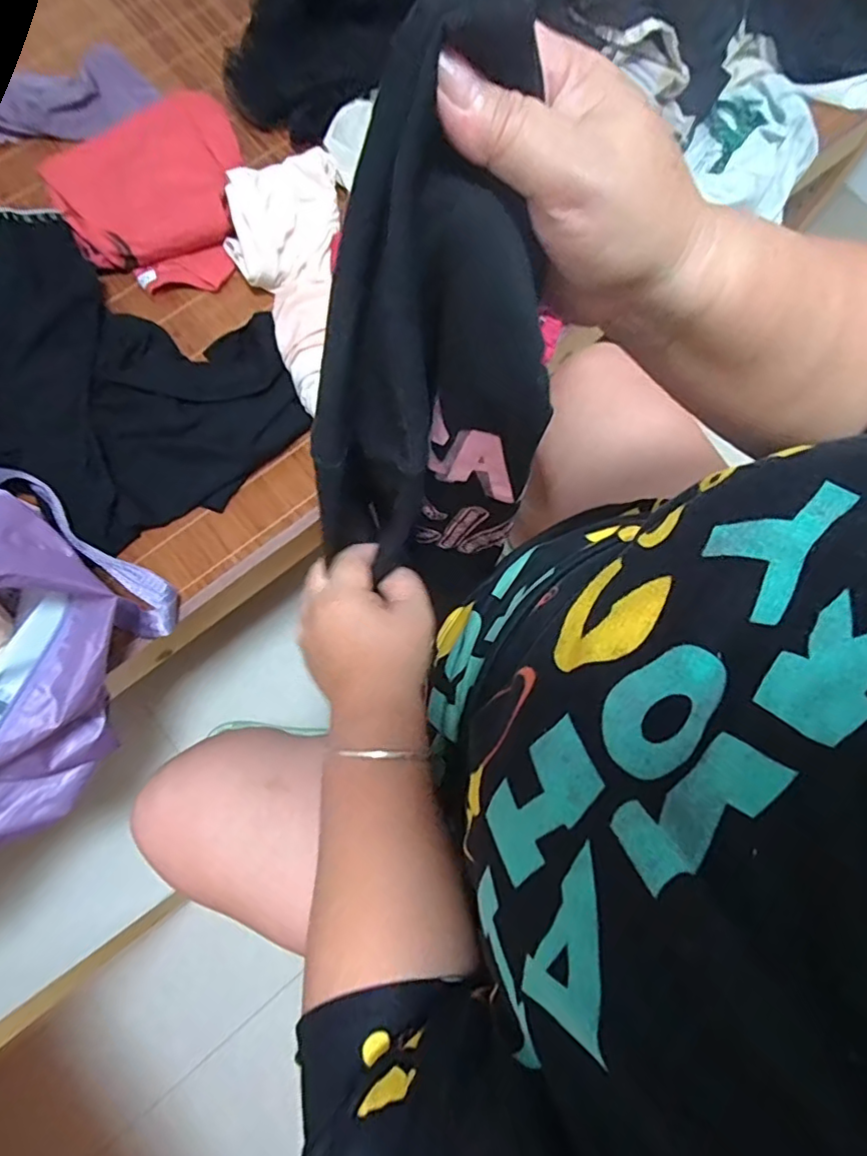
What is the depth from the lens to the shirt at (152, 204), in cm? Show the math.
Edge pixels: (41, 166), (241, 165)
Real size across the line of sight ≈ 26.0 cm
Size in the image = √((241 − 41)² + (166 − 165)²) = 200 px
Focal length ≈ 590 px
Distance = focal length × real size / size in the image = 590 × 26.0 / 200 = 76.7 cm
